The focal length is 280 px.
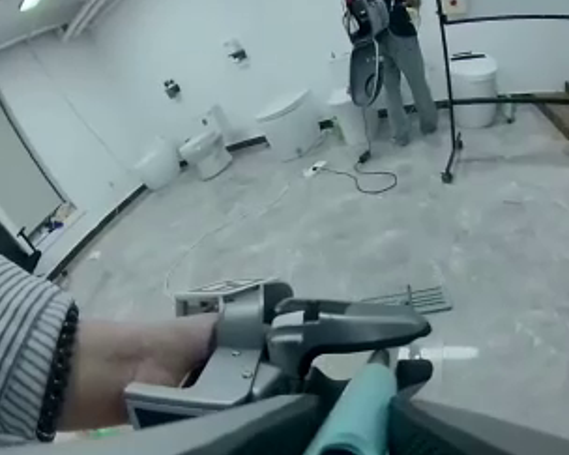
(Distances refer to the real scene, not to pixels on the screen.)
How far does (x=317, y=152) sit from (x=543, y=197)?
1.971 meters

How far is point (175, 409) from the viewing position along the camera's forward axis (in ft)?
0.427

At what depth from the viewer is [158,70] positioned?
142.17 inches

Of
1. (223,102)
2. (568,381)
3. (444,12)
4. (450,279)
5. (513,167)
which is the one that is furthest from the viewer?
(223,102)

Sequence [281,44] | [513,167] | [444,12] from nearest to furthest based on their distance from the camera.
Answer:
[444,12]
[513,167]
[281,44]

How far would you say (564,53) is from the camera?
1620 millimetres

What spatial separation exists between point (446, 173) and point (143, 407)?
1.755 metres

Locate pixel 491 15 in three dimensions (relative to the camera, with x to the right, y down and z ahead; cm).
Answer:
(96.6, -113.2, 102.6)

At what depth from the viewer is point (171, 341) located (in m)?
0.177

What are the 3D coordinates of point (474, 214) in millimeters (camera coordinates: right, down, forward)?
(934, -85, 1201)

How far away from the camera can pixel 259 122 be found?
2.637 metres

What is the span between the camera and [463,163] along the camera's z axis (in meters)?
1.591

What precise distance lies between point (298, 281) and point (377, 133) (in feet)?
5.922

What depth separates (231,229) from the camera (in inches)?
83.41

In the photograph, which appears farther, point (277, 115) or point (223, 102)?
point (223, 102)

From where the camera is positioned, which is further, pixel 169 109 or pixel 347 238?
pixel 169 109

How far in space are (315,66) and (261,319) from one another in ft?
10.737

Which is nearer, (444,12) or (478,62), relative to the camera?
(444,12)

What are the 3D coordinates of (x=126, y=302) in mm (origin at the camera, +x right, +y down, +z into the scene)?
(-1162, 509, 1963)

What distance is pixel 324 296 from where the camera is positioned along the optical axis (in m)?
1.212

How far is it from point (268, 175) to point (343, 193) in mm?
1034

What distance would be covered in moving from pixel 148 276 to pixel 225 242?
2.253 ft

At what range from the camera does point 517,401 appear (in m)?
0.532
